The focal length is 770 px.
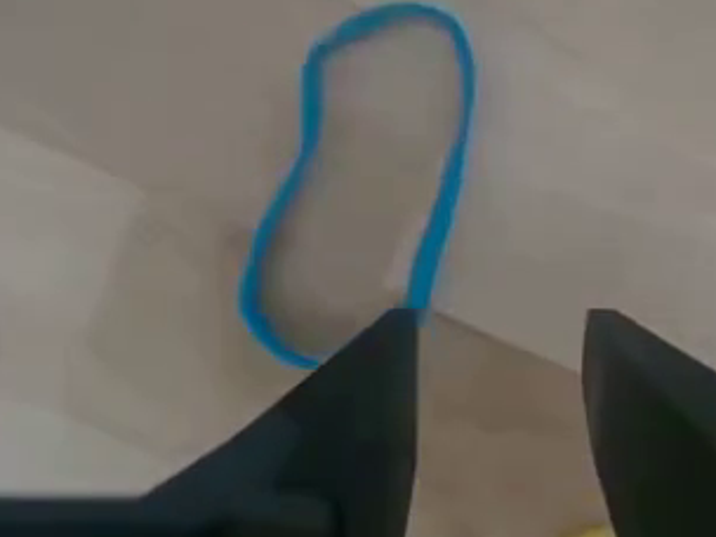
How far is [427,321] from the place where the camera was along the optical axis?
0.14 m

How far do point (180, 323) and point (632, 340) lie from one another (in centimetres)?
8.7

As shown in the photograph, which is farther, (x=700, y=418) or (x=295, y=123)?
(x=295, y=123)

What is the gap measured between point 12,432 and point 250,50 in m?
0.08

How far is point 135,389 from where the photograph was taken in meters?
0.15

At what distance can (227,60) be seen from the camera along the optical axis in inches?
5.44

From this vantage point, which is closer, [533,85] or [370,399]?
[370,399]

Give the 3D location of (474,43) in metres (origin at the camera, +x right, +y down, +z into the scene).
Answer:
(0.021, -0.041, 0.135)

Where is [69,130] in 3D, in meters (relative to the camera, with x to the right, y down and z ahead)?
(-0.052, -0.025, 0.142)

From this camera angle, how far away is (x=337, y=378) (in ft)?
0.26

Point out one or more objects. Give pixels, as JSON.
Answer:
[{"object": "blue band", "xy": [361, 175]}]

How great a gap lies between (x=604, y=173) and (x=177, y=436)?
0.09 m

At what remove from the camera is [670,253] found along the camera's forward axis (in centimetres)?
13.8

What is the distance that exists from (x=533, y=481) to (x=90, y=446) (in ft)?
0.28

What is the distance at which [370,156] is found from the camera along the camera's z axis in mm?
139

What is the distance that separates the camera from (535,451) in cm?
14.5

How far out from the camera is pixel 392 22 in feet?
0.44
